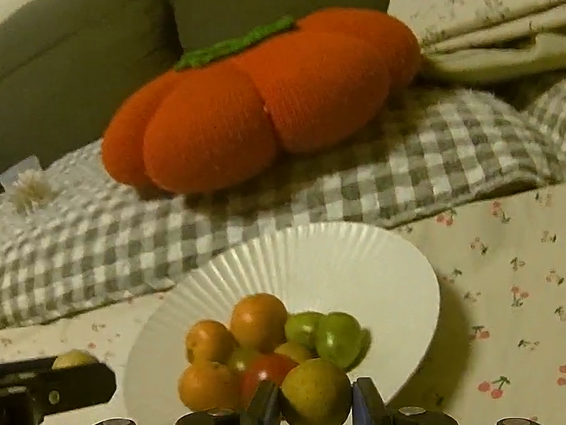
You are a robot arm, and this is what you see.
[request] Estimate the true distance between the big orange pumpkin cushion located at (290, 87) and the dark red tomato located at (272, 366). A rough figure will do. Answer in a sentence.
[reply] The real-world distance between the big orange pumpkin cushion located at (290, 87) and the dark red tomato located at (272, 366) is approximately 24 cm.
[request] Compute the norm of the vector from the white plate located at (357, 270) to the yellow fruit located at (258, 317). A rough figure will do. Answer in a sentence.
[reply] The estimated distance from the yellow fruit located at (258, 317) to the white plate located at (357, 270) is 8 cm.
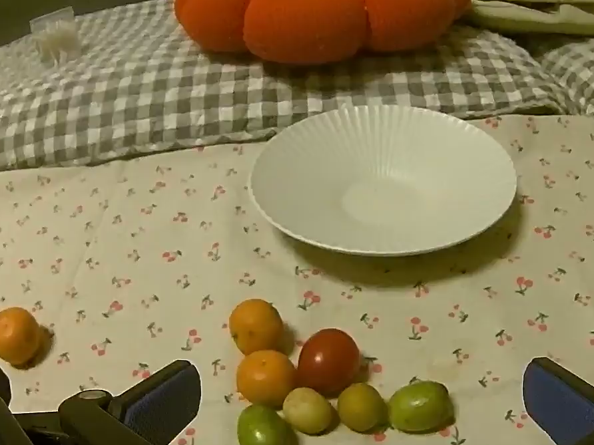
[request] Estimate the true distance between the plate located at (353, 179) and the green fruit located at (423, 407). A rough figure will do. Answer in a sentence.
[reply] The real-world distance between the plate located at (353, 179) and the green fruit located at (423, 407) is approximately 23 cm.
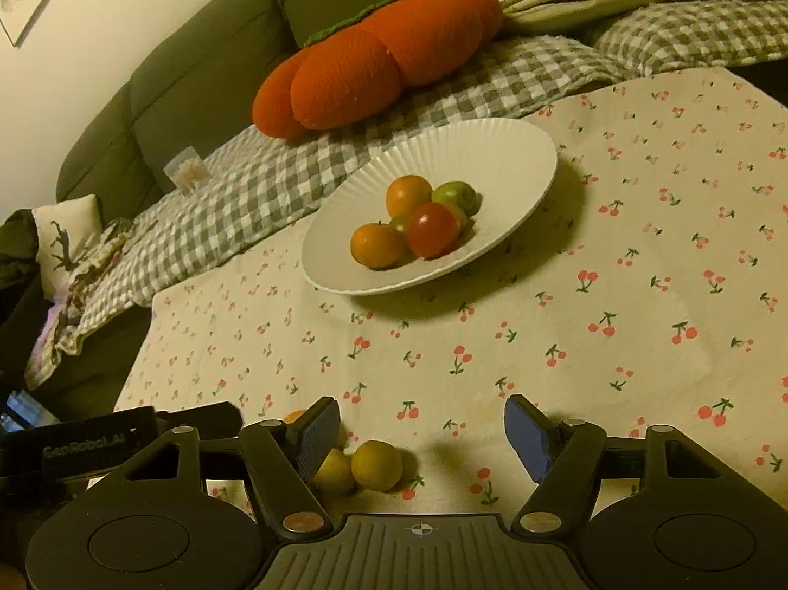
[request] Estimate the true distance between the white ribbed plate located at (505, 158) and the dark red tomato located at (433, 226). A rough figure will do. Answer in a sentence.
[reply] The real-world distance between the white ribbed plate located at (505, 158) and the dark red tomato located at (433, 226) is approximately 10 cm.
